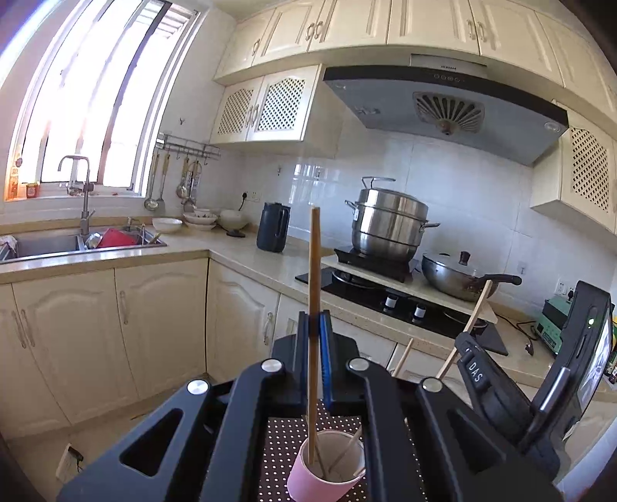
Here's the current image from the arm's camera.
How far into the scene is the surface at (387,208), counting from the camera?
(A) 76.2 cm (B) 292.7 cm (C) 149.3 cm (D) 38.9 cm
A
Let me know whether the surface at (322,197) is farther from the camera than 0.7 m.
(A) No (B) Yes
B
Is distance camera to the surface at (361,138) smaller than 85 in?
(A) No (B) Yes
B
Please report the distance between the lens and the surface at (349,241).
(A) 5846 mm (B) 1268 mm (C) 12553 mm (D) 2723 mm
B
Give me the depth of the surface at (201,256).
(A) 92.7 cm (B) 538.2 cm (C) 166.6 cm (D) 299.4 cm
A
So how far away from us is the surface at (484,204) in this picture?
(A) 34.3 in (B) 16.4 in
A
